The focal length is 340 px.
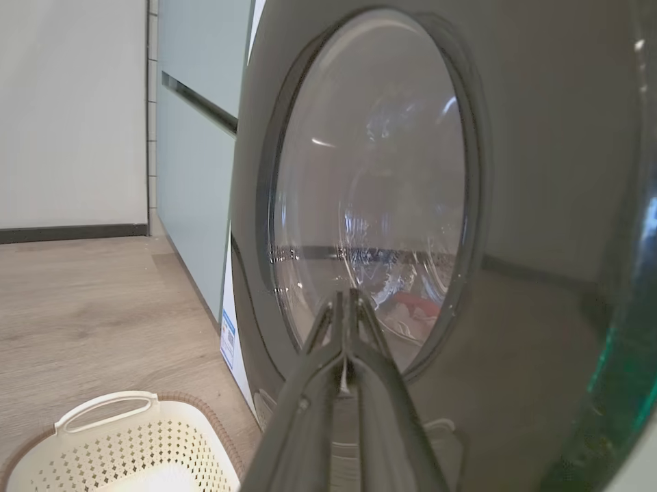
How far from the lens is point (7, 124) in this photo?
93.0cm

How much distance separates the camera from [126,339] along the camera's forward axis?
713mm

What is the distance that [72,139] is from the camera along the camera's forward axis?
40.11 inches

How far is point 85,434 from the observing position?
0.436 m

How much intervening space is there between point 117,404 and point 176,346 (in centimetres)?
28.2

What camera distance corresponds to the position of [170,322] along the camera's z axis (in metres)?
0.790

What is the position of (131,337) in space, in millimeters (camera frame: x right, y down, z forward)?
(-419, 195, 722)

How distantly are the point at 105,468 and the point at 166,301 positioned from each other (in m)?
0.422

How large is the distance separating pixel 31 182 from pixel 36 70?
321 mm

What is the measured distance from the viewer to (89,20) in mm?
922

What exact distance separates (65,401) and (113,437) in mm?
184

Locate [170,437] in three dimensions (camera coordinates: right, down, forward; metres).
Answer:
(-0.223, 0.272, 0.474)

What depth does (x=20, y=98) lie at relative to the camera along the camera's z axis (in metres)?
0.923

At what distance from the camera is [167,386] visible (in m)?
0.636

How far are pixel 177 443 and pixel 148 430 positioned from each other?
0.149ft

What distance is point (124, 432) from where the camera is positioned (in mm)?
468

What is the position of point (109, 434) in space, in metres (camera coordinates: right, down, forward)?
(-0.299, 0.259, 0.457)
